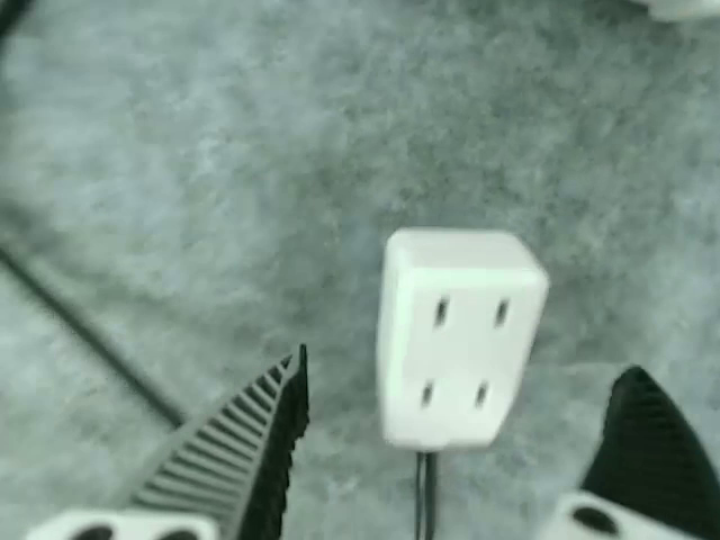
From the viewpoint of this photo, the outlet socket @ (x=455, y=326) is 10cm away.
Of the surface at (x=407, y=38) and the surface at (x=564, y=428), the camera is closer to the surface at (x=407, y=38).
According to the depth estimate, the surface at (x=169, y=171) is 11cm from the camera.
